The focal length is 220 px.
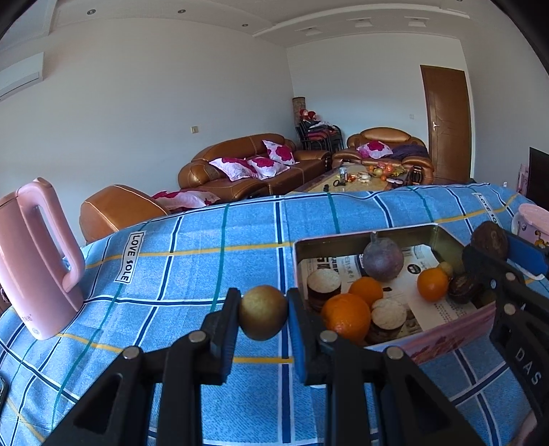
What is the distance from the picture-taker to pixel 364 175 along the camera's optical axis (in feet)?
5.821

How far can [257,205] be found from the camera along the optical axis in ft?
1.070

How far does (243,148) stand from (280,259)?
271.0cm

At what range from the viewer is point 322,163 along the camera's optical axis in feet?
10.335

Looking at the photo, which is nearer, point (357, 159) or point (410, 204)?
point (410, 204)

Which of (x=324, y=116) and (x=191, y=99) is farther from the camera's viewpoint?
(x=324, y=116)

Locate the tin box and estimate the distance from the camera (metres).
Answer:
(363, 240), 0.247 metres

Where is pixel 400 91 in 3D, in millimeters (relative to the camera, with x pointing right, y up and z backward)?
(2268, 2393, -2966)

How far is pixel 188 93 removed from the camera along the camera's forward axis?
7.395ft

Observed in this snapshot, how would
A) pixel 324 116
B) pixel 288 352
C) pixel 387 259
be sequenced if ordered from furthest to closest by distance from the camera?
1. pixel 324 116
2. pixel 387 259
3. pixel 288 352

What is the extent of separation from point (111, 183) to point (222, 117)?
67.35 inches

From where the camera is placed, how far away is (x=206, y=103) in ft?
8.203

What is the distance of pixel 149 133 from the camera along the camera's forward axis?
6.481 ft

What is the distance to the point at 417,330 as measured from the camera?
15.3 cm

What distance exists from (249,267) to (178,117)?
2.592 meters

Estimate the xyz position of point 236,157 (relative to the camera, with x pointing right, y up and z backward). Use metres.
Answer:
(-0.463, 0.814, -2.604)

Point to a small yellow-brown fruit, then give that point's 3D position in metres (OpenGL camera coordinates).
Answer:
[263,312], at (-0.005, -0.042, -0.096)

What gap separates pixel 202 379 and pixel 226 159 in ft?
7.768

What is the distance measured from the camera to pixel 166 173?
7.292 feet
